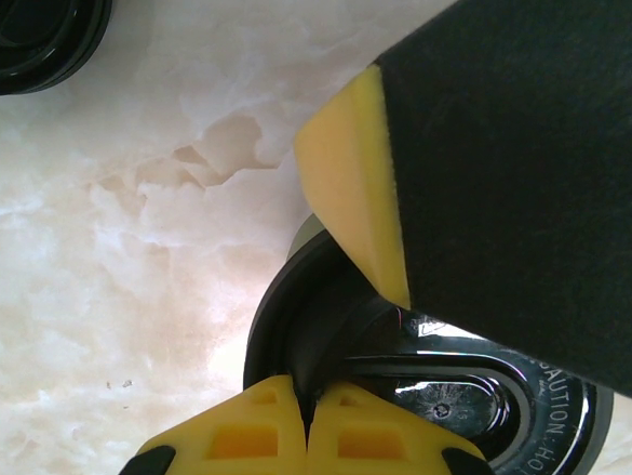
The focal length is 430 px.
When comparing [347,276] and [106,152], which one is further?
[106,152]

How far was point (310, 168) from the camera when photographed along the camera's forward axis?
78 mm

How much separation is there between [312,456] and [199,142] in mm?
155

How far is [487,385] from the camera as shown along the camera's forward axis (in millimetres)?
98

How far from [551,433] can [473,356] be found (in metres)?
0.031

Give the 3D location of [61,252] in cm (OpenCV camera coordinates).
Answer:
(-11.9, 0.7, 19.4)

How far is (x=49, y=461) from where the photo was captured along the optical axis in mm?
220

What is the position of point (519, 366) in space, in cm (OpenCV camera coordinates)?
(4.5, 2.8, 9.4)

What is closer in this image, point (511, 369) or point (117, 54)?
point (511, 369)

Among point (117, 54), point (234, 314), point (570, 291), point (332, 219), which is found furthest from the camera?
point (234, 314)

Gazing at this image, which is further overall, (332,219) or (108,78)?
(108,78)

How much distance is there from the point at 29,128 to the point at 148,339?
110mm

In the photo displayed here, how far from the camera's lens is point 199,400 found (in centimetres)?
21.7

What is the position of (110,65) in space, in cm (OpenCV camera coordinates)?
(-8.7, -7.3, 17.7)

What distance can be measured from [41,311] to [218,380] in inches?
3.64

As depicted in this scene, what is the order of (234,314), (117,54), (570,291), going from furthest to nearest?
(234,314) > (117,54) > (570,291)

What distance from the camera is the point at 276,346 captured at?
9.4 centimetres

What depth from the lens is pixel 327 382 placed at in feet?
0.273

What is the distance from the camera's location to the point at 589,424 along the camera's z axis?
98 millimetres

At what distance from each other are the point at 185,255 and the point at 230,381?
7.0 cm

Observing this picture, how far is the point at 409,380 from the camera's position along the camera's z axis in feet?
0.309

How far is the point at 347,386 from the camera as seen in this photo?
87mm
